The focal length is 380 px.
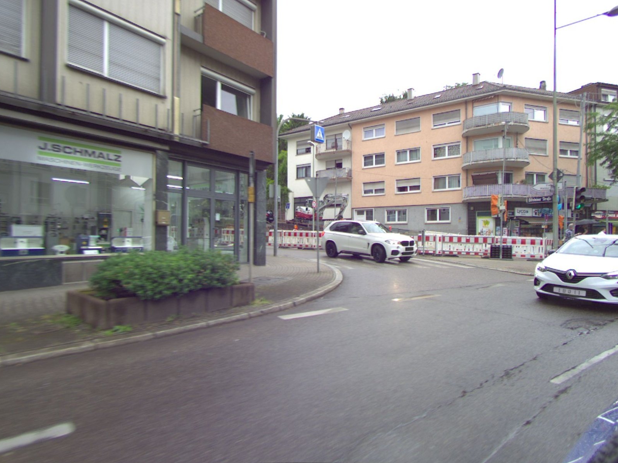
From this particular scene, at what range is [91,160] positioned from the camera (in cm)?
905

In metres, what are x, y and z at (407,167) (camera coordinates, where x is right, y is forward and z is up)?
(9.26, 36.29, 5.84)

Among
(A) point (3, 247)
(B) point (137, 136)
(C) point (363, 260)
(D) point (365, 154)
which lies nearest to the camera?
(A) point (3, 247)

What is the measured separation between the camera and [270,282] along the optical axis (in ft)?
30.8

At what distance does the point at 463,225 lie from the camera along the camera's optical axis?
33308 millimetres

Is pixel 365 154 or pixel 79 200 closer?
pixel 79 200

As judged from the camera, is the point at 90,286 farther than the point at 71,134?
No

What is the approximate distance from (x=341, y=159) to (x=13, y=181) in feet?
104

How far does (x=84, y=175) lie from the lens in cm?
1293

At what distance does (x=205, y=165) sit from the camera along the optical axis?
1191cm

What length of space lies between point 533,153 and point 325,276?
28.9 m

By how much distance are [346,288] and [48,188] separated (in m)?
11.9

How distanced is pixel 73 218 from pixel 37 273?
7552 mm

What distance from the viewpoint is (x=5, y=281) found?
769cm

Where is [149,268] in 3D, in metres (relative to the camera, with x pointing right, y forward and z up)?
(-2.30, 5.51, -0.52)

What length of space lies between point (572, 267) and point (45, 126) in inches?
448

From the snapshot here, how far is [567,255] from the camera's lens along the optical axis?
27.1 feet

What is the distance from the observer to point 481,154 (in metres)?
31.1

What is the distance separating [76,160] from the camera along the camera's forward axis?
28.8 feet

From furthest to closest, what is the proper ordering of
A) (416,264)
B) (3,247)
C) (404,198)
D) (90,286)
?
(404,198) → (416,264) → (3,247) → (90,286)

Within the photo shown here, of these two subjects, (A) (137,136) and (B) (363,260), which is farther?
(B) (363,260)

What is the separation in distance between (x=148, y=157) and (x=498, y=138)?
98.1 ft

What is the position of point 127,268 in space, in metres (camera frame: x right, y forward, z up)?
(-2.58, 5.42, -0.51)
